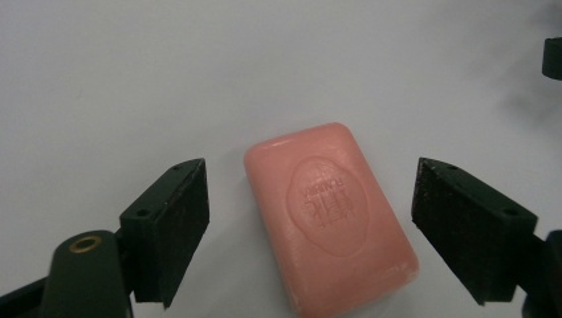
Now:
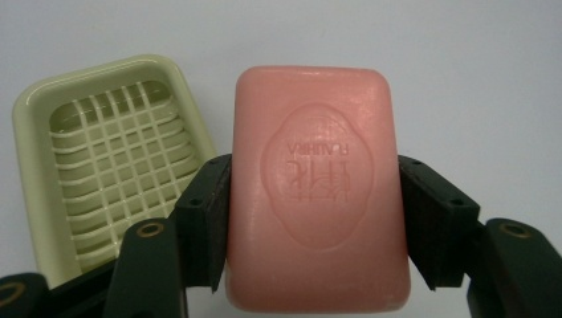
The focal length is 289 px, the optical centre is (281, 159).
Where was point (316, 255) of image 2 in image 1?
moved
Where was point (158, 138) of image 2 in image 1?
out of view
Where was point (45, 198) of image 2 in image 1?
out of view
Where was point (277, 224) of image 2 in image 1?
moved
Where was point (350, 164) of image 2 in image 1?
moved
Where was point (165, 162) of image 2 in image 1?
out of view
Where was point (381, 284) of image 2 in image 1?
moved
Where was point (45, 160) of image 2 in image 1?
out of view
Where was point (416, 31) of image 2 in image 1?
[217, 57]
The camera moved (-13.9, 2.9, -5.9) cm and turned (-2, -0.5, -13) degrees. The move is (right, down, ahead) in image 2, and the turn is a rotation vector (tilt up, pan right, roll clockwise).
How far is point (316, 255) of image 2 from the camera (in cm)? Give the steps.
In image 1: it moved, so can't triangulate
Depth ~ 6.9 cm
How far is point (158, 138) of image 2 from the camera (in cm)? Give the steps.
In image 1: out of view, so can't triangulate
Depth ~ 16.1 cm
